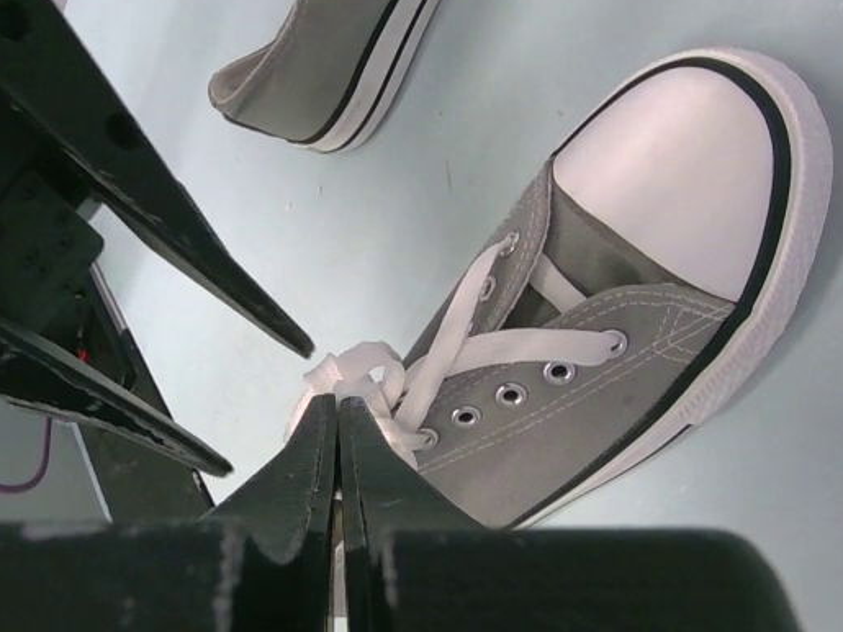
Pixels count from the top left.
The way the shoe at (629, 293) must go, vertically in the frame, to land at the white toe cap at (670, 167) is up.
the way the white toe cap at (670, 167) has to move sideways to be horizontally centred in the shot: left.
